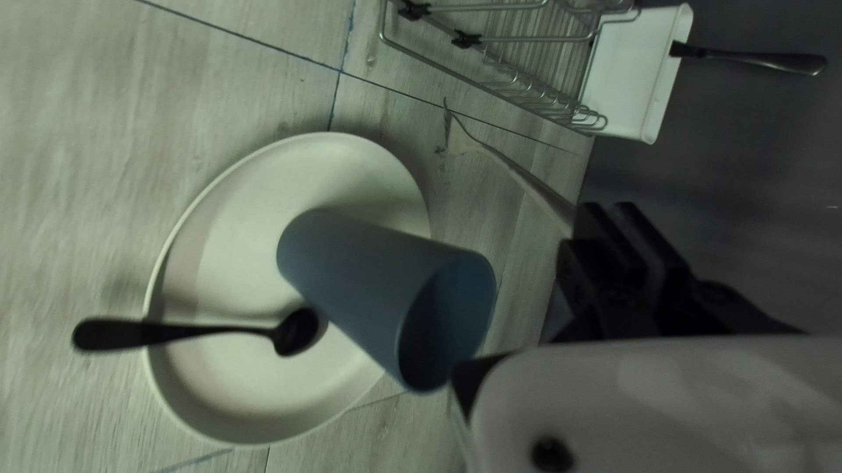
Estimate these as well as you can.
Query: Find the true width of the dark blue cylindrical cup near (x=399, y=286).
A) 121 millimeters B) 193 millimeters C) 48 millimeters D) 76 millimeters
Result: D
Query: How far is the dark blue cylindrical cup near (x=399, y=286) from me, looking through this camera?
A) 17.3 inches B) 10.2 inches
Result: B
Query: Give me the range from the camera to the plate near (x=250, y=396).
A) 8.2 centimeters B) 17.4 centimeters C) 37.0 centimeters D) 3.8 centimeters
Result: C
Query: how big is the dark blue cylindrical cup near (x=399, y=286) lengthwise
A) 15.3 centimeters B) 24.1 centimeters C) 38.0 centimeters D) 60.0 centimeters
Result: A
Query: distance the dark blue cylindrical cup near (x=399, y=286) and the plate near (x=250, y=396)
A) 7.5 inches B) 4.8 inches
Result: A
